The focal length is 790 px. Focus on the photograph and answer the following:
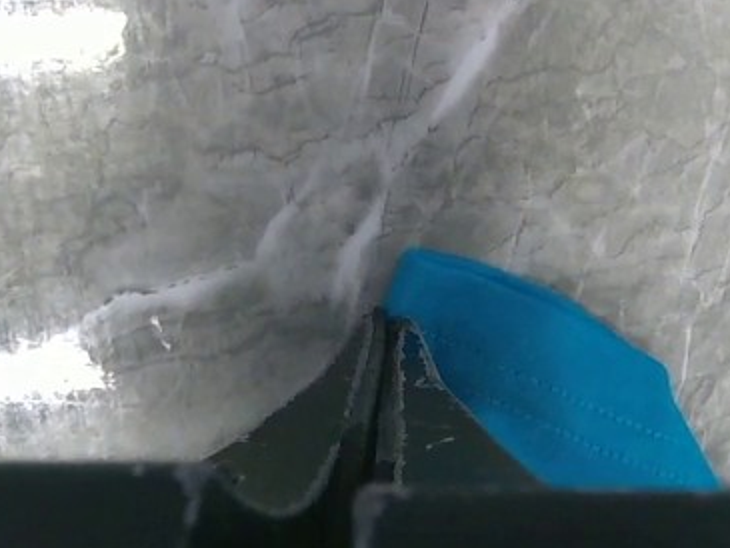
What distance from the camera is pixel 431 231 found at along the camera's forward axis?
0.491 feet

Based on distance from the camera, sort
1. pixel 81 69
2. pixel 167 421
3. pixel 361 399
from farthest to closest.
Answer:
pixel 167 421, pixel 81 69, pixel 361 399

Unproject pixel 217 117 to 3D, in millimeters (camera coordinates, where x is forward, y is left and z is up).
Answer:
(135, 25, 27)

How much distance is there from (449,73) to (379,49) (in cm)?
1.4

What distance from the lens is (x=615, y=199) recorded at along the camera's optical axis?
155 mm

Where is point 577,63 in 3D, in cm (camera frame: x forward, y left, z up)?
(14.4, -4.0, 4.0)

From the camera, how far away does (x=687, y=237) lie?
0.529 feet

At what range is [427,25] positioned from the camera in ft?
0.448

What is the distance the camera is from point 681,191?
0.157m

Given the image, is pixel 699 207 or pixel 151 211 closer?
pixel 151 211

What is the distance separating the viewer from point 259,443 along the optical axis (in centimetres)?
8.8

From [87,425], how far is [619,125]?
0.381 ft

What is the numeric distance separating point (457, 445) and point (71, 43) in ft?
0.295

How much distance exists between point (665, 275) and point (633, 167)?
2.6 cm

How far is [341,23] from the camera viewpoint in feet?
0.439

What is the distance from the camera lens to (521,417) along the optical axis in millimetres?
158

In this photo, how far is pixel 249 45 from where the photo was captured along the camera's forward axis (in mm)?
132

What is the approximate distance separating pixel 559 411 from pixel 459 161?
56 millimetres

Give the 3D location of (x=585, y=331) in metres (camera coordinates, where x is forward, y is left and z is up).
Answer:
(0.158, -0.045, -0.012)

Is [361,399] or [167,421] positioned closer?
[361,399]

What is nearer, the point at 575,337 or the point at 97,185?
the point at 97,185

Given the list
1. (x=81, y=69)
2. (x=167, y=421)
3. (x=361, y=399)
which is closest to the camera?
(x=361, y=399)

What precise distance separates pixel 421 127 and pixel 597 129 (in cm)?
3.6
